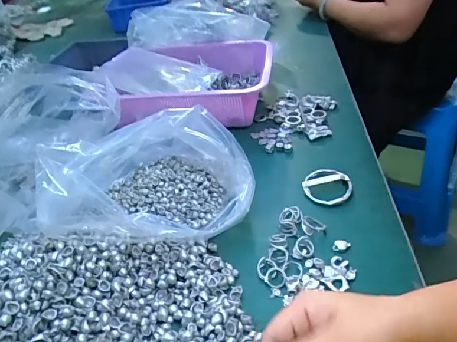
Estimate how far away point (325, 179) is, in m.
0.49
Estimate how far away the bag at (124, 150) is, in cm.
47.6
